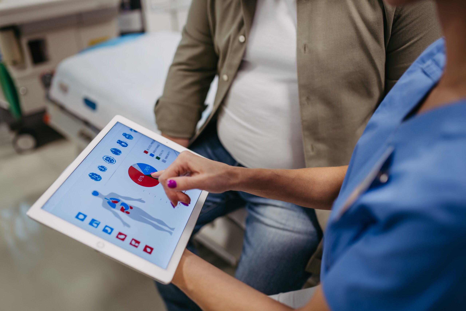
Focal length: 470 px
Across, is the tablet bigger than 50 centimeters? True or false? false
